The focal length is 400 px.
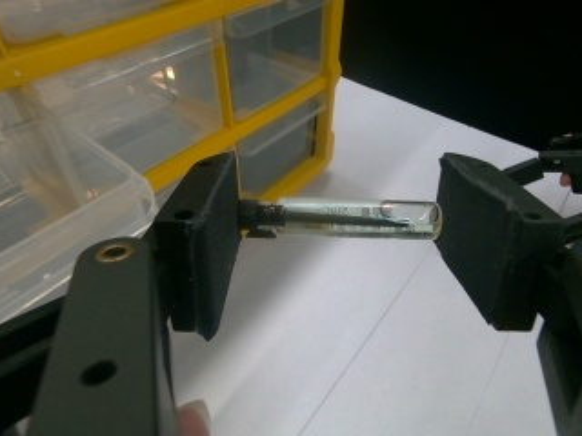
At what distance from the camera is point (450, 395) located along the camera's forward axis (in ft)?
0.94

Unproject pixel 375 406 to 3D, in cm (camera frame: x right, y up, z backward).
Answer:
(6.1, -13.6, -28.0)

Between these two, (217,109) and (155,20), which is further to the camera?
(217,109)

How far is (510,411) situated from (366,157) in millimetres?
308

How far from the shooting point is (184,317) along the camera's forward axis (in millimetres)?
87

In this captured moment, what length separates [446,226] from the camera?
106mm

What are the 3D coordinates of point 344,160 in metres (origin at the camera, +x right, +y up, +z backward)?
(0.066, 0.070, -0.479)

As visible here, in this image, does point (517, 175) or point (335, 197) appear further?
point (335, 197)

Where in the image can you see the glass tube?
(355,218)

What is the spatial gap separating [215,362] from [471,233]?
0.26 m

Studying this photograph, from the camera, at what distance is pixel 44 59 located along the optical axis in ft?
0.61

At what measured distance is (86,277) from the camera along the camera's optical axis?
71 millimetres

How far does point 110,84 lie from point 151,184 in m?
0.07

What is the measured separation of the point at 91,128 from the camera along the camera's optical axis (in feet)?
0.74

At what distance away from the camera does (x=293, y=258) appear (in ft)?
1.22

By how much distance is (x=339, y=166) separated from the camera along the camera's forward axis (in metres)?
0.47

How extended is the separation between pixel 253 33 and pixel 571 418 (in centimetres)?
26.7

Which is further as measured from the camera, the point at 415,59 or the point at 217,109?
the point at 415,59
